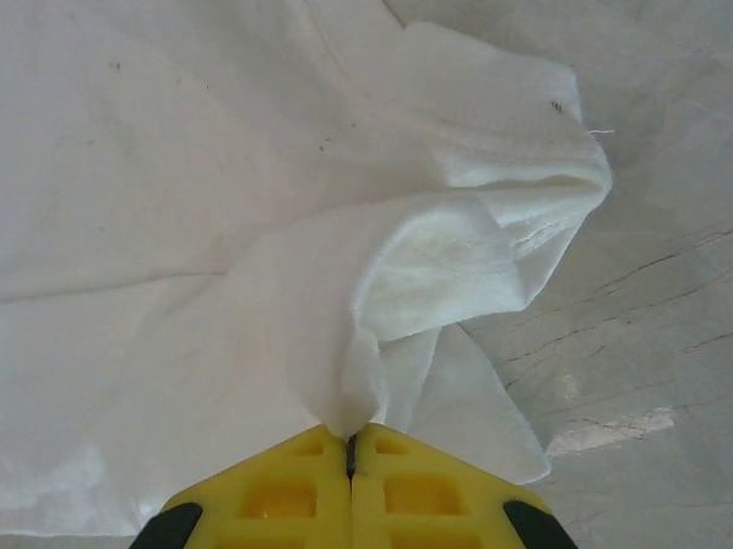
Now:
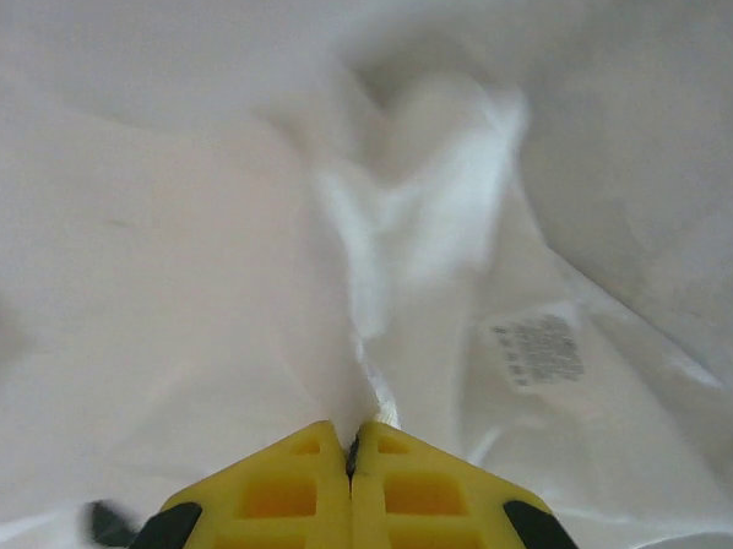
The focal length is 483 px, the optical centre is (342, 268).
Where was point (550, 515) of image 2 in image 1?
on the gripper
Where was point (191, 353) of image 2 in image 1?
[236, 223]
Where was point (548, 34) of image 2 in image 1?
out of view
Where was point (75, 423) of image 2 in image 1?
[92, 302]
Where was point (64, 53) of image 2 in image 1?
out of view
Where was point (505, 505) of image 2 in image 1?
on the gripper
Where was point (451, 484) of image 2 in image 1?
on the gripper
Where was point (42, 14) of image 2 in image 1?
out of view
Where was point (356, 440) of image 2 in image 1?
on the gripper
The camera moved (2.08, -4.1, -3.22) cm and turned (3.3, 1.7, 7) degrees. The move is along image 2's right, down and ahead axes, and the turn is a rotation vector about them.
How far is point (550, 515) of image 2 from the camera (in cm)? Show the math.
Same point in image 1: it moves with the camera, so can't triangulate
Depth: about 6.0 cm
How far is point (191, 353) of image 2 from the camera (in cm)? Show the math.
Same point in image 1: (236, 223)
Lens distortion: small
With the camera's turn undone = (236, 223) rotated by (-3.3, -1.7, -7) degrees = (218, 265)
Parallax in y = 265 - 353 = -88 px
Pixels from centre = 265 - 268 = -3 px
Depth = (focal length * move down - pixels from centre * move ahead) / parallax = (483 * (-4.1) - (-3) * (-3.22)) / (-88) = (-1980.3 - 9.66) / (-88) = -1989.96 / (-88) = 22.6 cm
